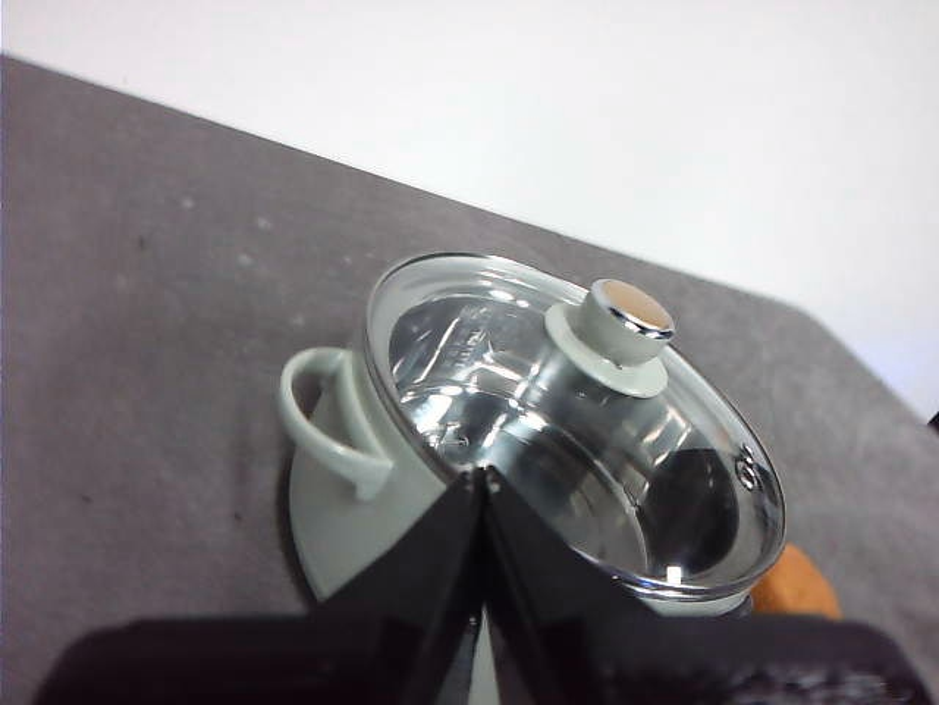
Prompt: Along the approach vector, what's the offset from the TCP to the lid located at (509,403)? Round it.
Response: 30 centimeters.

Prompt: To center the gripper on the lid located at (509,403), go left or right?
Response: Right.

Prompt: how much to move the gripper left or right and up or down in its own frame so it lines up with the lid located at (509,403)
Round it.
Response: 2 centimeters right and 12 centimeters down.

